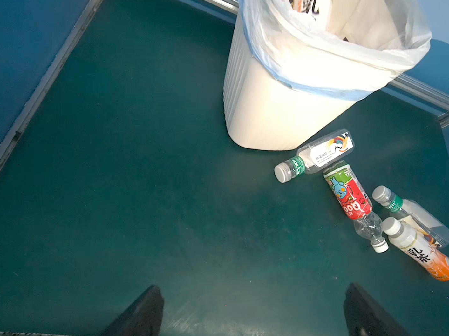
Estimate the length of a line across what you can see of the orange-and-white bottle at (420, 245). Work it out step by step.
Physical size ≈ 5.1 cm
Opposite edges: (412, 257), (426, 239)
Size in the image = √((426 − 412)² + (257 − 239)²) = 23 px
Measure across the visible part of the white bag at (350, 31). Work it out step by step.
Physical size ≈ 25.3 cm
Opposite edges: (244, 31), (430, 31)
Size in the image = 430 − 244 = 186 px
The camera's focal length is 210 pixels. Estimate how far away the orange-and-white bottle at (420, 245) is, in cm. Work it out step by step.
Distance from the camera = focal length × physical size ÷ size in the image = 210 × 5.1 ÷ 23 = 46.6 cm
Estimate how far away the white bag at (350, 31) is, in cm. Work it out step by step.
Distance from the camera = focal length × physical size ÷ size in the image = 210 × 25.3 ÷ 186 = 28.6 cm
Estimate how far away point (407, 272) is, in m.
0.517
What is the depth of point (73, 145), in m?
0.371
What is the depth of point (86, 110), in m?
0.395
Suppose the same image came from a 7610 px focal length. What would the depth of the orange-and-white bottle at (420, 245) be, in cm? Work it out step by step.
Distance from the camera = focal length × physical size ÷ size in the image = 7610 × 5.1 ÷ 23 = 1687.4 cm
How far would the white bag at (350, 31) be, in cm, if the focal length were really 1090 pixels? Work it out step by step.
Distance from the camera = focal length × physical size ÷ size in the image = 1090 × 25.3 ÷ 186 = 148.3 cm
